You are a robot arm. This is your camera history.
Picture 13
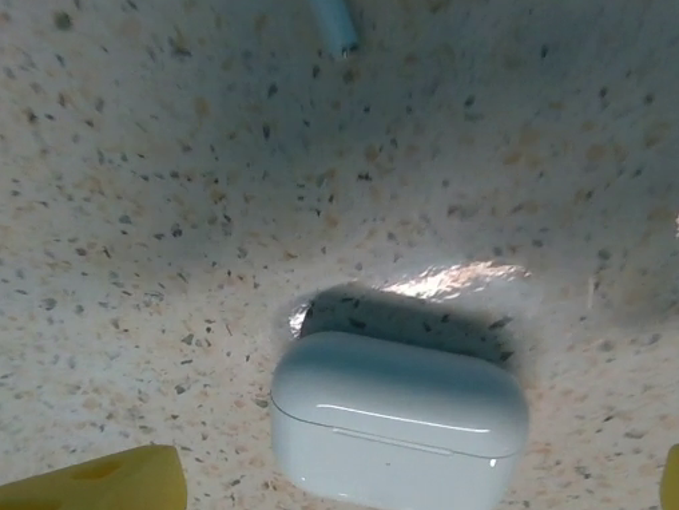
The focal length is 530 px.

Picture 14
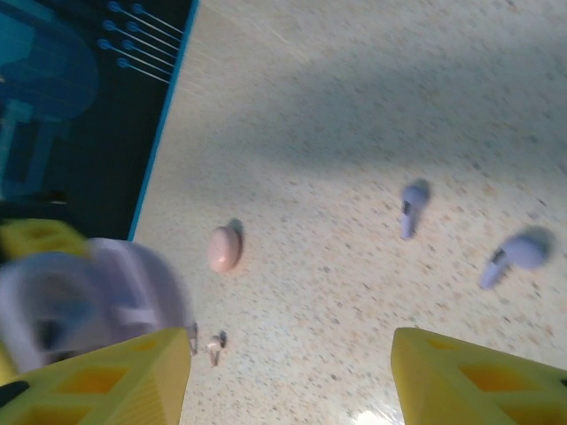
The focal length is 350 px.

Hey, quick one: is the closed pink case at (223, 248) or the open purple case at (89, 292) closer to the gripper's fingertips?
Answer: open purple case
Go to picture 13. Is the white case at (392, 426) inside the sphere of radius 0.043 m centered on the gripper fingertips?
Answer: yes
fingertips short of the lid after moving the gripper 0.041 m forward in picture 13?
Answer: no
